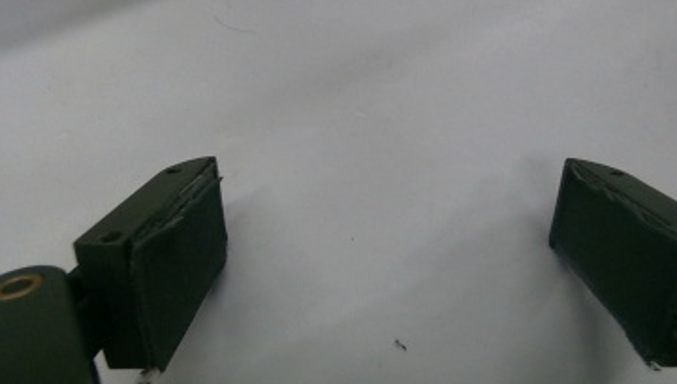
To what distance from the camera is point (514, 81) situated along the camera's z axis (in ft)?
0.41

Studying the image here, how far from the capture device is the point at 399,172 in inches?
4.42

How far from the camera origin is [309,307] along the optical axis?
9.8 centimetres

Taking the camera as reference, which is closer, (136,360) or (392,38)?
(136,360)

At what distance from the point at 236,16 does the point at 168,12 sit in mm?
23

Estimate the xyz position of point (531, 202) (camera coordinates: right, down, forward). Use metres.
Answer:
(0.052, 0.003, 0.107)

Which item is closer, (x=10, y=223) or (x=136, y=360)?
(x=136, y=360)

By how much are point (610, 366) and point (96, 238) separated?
10.7cm

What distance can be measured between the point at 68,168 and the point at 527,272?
0.411 ft

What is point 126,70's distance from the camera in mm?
130

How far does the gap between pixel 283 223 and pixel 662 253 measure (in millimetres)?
80

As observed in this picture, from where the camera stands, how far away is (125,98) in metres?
0.12

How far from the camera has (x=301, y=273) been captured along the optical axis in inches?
4.00

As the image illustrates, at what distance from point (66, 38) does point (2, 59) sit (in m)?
0.02

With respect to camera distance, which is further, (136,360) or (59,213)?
(59,213)

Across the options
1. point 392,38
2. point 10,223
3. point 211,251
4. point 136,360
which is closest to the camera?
point 136,360

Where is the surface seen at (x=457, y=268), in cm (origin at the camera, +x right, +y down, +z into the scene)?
(3.0, 1.9, 10.1)

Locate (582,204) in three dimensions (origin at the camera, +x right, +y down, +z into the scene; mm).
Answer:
(48, 2, 77)

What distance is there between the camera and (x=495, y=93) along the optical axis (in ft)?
0.40

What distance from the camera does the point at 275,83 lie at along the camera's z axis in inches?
4.95

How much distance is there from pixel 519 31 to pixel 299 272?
0.11 metres

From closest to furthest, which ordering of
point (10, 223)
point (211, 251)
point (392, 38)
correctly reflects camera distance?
point (211, 251) → point (10, 223) → point (392, 38)

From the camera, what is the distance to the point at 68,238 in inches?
4.24
